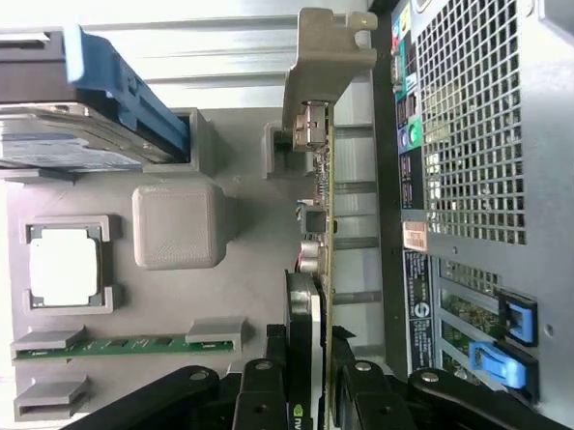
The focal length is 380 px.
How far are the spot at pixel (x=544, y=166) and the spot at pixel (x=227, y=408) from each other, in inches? About 4.7 in apart.
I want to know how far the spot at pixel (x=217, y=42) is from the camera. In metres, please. Somewhere near 0.270 m.
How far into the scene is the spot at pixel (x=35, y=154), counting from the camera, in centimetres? Maybe 18.2 cm.
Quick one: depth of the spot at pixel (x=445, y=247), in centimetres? Close to 19.6 cm.
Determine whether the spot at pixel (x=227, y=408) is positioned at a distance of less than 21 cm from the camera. Yes
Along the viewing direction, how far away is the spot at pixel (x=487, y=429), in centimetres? Its depth is about 8.2 cm.
